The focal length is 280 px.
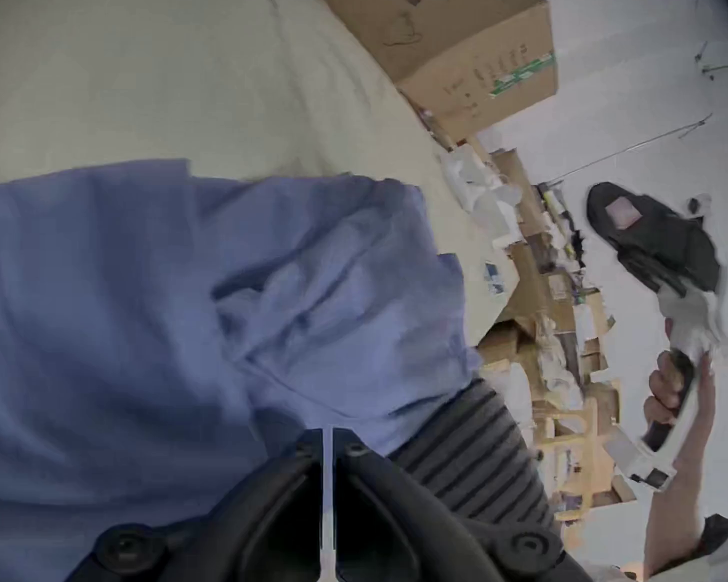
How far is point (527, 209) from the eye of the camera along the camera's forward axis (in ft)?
4.40

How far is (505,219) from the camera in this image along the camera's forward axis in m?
0.65

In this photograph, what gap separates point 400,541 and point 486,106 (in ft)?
3.65

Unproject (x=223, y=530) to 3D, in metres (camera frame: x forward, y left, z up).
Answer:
(0.042, 0.029, -0.052)

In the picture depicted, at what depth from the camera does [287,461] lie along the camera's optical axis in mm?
71

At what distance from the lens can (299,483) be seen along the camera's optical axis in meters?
0.07

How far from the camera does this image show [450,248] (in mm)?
449

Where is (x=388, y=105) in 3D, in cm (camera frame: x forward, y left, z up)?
(48.4, -5.6, 36.2)

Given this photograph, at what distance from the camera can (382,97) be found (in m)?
0.48

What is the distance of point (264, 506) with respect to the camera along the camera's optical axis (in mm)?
52

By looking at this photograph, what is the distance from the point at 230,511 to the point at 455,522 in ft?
0.17

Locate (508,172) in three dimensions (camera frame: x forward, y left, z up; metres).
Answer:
(1.388, -0.814, 0.660)

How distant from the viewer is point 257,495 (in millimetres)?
55

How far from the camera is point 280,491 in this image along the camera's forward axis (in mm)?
59

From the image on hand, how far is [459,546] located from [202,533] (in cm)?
5.6

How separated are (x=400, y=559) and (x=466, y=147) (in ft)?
2.58

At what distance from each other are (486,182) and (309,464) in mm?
738
